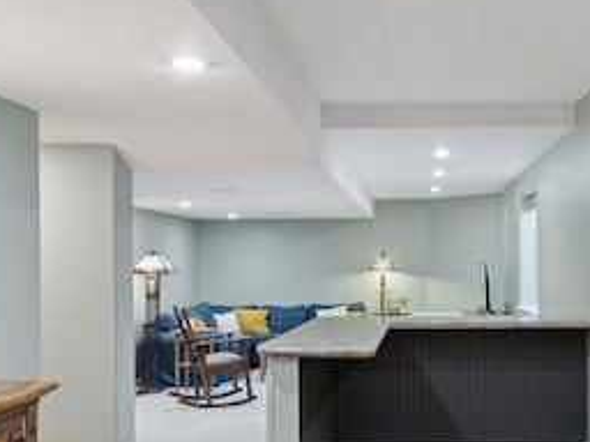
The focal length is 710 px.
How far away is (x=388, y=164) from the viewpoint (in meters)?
6.48

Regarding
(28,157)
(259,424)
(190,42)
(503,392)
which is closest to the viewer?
(190,42)

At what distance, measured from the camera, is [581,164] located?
4445 mm

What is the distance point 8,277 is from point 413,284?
7.05 m

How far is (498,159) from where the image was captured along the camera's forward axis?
20.1 ft

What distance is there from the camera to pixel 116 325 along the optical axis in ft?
16.2

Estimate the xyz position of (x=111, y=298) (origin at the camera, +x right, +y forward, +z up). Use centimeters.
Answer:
(-117, 493, -52)

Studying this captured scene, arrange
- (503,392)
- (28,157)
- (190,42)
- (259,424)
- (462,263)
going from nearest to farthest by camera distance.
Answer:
1. (190,42)
2. (28,157)
3. (503,392)
4. (259,424)
5. (462,263)

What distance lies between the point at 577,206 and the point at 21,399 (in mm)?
3528

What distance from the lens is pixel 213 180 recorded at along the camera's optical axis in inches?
246

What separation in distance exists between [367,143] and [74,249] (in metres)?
2.19

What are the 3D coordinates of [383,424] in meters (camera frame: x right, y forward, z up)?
(0.61, 4.71, -1.38)

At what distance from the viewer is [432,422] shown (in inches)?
182

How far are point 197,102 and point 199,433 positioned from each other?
3212mm

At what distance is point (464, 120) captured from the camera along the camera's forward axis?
4.78 m

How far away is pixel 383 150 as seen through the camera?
5758 millimetres

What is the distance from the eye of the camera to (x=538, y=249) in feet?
20.7

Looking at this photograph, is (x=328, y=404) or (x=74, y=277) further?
(x=74, y=277)

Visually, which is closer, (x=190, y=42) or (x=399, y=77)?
(x=190, y=42)

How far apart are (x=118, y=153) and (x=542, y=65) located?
2.77m

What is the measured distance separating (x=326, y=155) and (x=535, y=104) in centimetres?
153

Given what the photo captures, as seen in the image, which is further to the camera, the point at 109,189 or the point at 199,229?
the point at 199,229

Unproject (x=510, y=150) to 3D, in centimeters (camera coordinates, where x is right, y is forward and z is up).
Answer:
(177, 568, 57)
